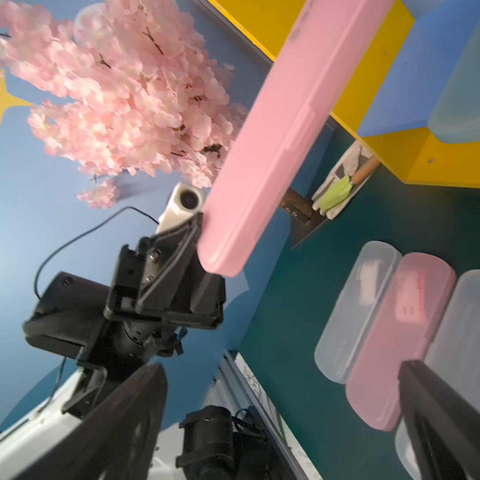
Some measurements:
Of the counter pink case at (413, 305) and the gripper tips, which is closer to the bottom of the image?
the gripper tips

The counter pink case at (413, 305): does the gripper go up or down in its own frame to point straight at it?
down

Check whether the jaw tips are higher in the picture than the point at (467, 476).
yes

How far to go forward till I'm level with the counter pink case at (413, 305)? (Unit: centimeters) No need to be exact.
about 22 centimetres

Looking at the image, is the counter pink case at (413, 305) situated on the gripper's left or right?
right

